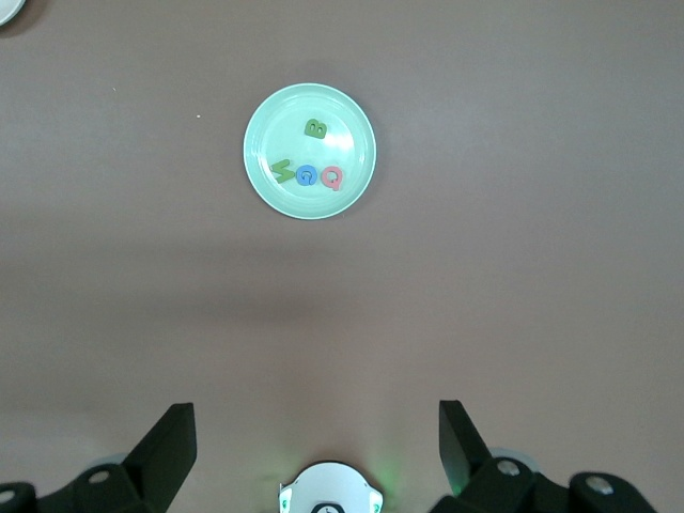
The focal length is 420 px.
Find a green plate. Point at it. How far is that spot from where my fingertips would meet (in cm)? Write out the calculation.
Where the fingertips would meet: pixel (317, 408), depth: about 16.4 cm
Green plate: pixel (310, 139), depth: about 63.5 cm
Forward = object depth - fingertip depth = 63.5 - 16.4 = 47.1 cm
Right of the fingertips: about -4.1 cm
Down from the fingertips: about -24.2 cm
Distance = sqrt(forward^2 + right^2 + down^2) = sqrt(47.1^2 + (-4.1)^2 + (-24.2)^2) = 53.1 cm
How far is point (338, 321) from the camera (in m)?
0.695
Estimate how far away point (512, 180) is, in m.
0.642
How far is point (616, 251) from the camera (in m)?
0.660
